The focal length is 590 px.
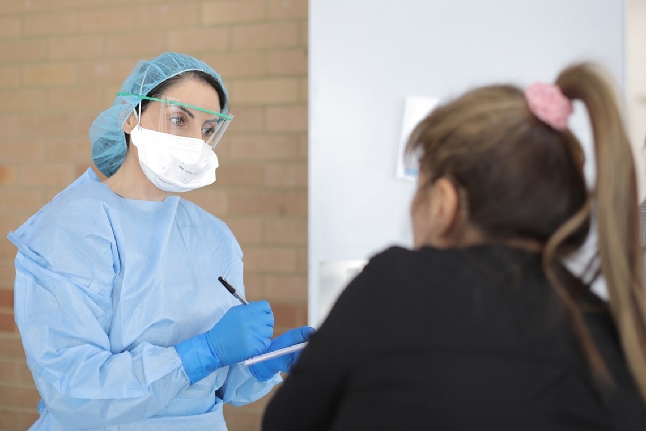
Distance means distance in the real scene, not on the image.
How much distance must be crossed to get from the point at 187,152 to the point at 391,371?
2.84ft

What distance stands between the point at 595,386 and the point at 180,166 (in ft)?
3.20

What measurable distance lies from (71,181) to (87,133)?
7.4 inches

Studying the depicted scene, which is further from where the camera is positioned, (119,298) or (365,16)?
(365,16)

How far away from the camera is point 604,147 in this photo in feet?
2.14

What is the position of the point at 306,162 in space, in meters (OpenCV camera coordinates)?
(-0.05, -0.18, 2.01)

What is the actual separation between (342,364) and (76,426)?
735 millimetres

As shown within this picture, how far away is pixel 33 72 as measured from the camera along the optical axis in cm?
229

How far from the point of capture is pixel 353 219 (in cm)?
154

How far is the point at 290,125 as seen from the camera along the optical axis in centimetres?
202

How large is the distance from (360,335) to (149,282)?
2.33 feet

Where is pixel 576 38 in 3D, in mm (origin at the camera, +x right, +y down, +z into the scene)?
(629, -439, 1475)

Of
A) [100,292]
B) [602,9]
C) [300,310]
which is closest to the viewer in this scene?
[100,292]

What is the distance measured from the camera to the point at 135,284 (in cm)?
121

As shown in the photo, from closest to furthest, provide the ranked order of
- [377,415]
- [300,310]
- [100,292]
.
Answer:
[377,415] < [100,292] < [300,310]

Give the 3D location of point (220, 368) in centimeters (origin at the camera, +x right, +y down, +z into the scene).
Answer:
(-22, 33, 128)

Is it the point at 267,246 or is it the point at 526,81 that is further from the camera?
the point at 267,246

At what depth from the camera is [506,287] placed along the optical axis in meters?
0.62

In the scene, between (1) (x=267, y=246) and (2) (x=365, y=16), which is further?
(1) (x=267, y=246)

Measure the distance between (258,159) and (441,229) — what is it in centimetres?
139

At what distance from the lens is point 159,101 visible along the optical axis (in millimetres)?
1315

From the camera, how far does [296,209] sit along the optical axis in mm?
2018

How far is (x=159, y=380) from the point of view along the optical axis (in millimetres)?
1102
